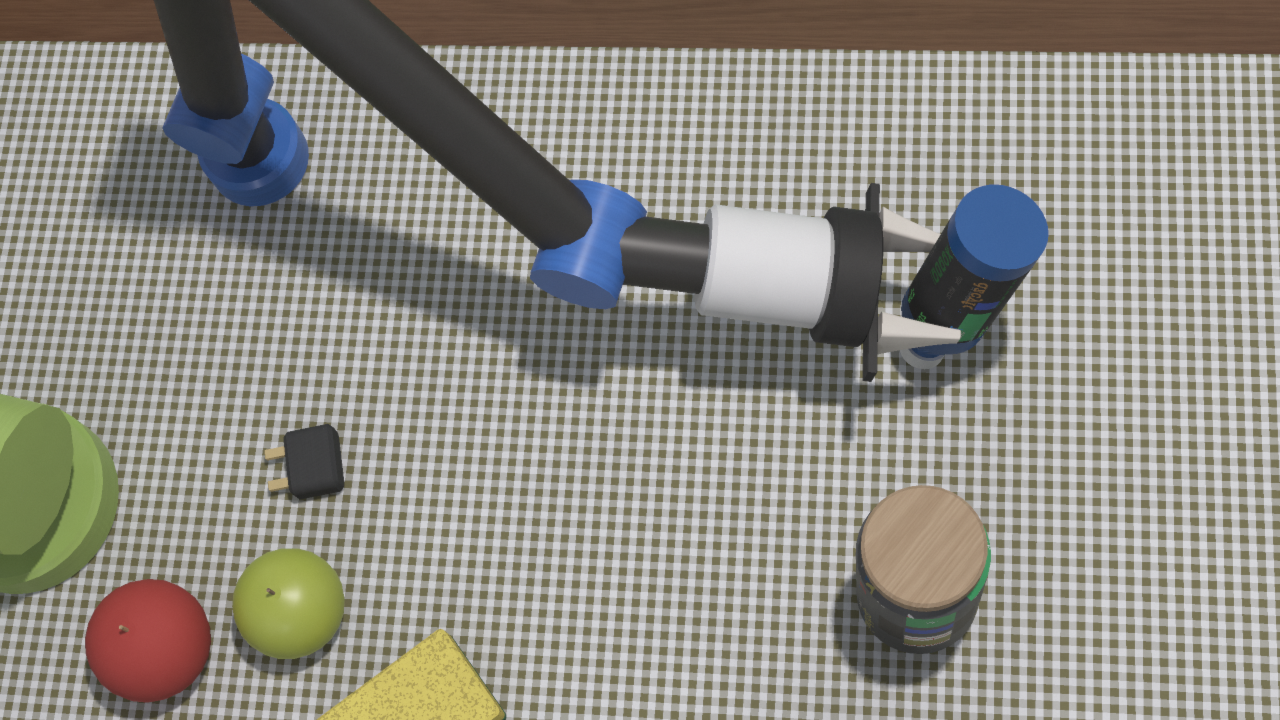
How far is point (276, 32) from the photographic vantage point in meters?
2.118

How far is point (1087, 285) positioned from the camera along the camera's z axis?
1200 mm

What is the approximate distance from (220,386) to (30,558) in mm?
168

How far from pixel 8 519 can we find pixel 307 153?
33.9 centimetres

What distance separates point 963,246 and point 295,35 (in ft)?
1.273

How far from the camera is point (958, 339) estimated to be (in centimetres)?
110.0

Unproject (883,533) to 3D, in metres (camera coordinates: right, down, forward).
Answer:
(0.136, 0.097, 1.020)

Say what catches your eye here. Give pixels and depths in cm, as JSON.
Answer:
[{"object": "plug", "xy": [310, 462], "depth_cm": 120.0}]

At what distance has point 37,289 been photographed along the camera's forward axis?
1.290 m

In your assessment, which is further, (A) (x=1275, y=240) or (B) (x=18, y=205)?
(B) (x=18, y=205)

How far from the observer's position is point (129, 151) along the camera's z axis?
1.317 meters

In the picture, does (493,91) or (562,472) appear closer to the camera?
(562,472)

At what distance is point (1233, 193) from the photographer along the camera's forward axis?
1209 mm

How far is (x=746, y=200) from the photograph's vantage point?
124.8 centimetres

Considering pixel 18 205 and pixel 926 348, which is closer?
pixel 926 348

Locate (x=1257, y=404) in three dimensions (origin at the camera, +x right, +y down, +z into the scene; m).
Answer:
(0.394, 0.028, 1.161)

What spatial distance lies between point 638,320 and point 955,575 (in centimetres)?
31.8

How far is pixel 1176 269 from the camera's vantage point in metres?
1.197
